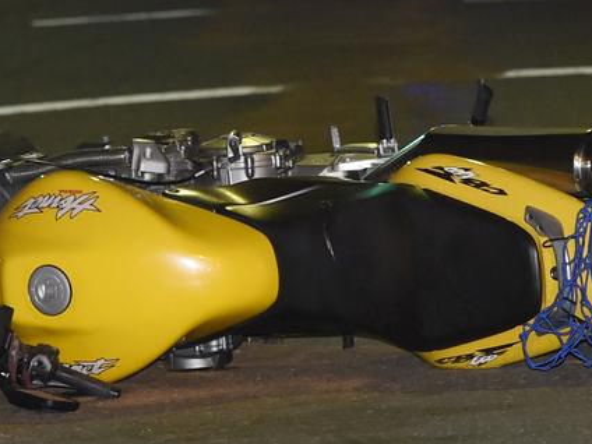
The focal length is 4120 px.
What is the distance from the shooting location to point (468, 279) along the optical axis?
12.5 metres

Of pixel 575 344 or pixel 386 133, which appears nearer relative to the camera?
pixel 575 344

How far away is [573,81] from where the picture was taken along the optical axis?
76.8 feet

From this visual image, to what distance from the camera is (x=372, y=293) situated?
12372 millimetres

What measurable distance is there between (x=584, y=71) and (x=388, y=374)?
10.7 metres

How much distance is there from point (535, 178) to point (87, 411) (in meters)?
1.59

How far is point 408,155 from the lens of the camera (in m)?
13.2

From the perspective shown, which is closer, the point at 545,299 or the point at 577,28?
the point at 545,299

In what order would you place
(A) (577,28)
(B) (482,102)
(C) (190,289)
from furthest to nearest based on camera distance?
1. (A) (577,28)
2. (B) (482,102)
3. (C) (190,289)

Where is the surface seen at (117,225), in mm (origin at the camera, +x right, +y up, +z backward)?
(-529, -10, -12245)

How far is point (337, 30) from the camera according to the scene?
1064 inches

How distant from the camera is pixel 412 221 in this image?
1251cm

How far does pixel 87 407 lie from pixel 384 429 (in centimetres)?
116

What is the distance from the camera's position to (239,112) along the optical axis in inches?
886

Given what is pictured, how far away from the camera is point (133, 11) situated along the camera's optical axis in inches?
1140

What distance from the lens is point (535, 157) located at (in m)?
12.8

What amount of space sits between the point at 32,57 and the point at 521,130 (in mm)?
13000

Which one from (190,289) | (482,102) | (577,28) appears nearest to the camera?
(190,289)

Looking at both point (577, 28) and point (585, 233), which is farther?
point (577, 28)

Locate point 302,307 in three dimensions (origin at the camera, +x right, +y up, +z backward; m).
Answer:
(0.02, -0.26, -12.34)

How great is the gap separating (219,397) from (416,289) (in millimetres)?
918

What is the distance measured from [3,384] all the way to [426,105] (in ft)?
33.1

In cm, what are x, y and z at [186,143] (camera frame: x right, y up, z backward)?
(-38, 27, -1424)
